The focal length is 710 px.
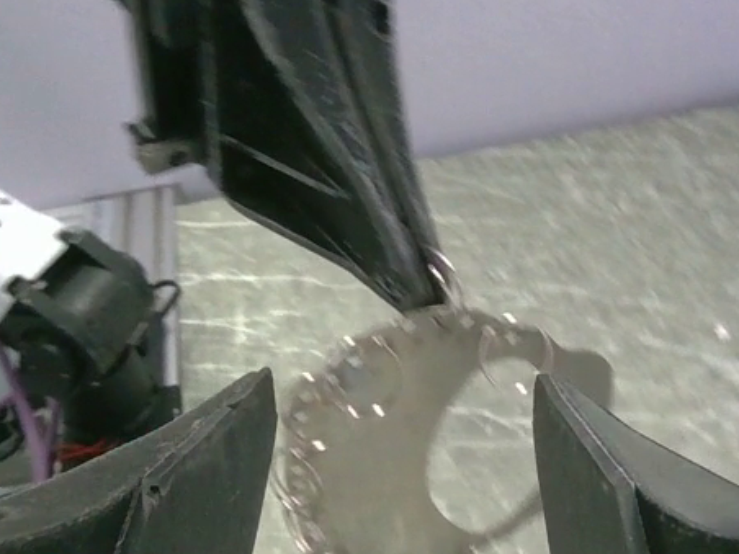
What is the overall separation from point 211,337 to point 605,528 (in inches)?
21.59

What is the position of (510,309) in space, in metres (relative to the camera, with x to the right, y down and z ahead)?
(0.122, 0.028, 0.599)

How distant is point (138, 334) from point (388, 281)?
0.33 meters

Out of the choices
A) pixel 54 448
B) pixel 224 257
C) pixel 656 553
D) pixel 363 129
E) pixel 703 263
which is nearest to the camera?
pixel 656 553

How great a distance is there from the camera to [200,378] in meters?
0.58

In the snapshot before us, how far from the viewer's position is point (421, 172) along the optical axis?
2.508 feet

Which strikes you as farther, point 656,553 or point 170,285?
point 170,285

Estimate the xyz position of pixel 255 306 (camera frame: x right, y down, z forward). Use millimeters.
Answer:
(-98, 26, 631)

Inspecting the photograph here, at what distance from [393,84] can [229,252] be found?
1.676 feet

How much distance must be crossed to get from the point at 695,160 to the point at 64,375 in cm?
64.1

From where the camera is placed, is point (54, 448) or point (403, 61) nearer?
point (54, 448)

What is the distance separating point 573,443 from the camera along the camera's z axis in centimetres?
10.1

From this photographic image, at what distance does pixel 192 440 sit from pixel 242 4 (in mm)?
126

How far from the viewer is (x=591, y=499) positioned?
9.1 centimetres

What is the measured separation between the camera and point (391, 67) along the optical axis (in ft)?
0.65

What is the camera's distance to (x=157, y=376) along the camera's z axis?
0.57 meters

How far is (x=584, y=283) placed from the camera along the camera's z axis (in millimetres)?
615

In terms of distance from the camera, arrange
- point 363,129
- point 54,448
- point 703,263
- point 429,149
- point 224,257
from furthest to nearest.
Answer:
1. point 429,149
2. point 224,257
3. point 703,263
4. point 54,448
5. point 363,129

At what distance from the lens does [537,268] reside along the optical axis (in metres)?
0.64

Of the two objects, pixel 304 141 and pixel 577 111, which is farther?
pixel 577 111

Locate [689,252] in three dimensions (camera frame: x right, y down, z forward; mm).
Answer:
(296, -23, 633)

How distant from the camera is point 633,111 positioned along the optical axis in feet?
2.75

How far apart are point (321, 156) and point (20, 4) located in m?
0.55
